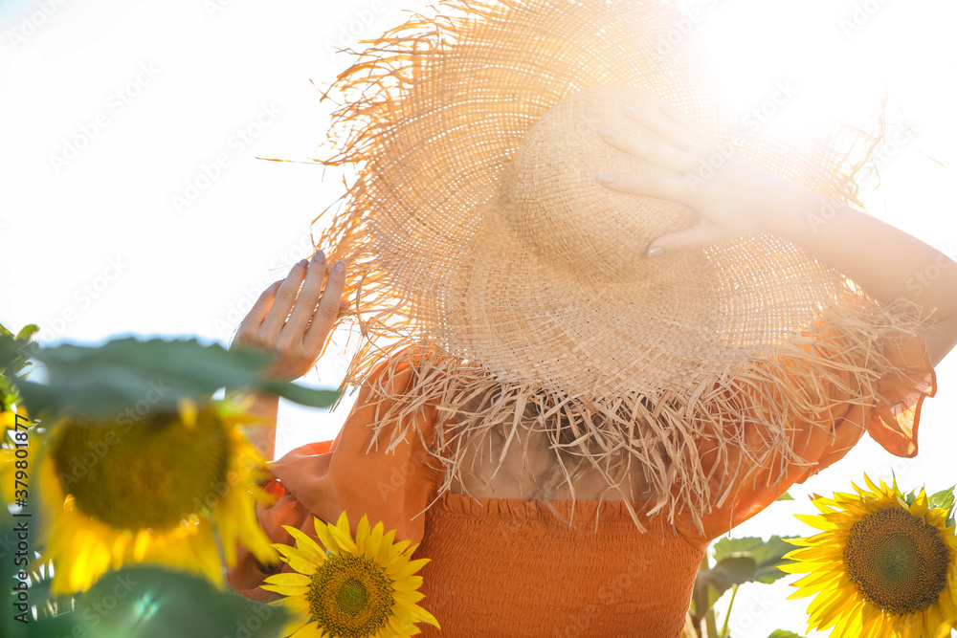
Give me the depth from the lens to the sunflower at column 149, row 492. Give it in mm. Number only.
794
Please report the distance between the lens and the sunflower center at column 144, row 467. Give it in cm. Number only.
78.0
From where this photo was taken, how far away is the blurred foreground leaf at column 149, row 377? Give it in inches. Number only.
27.8
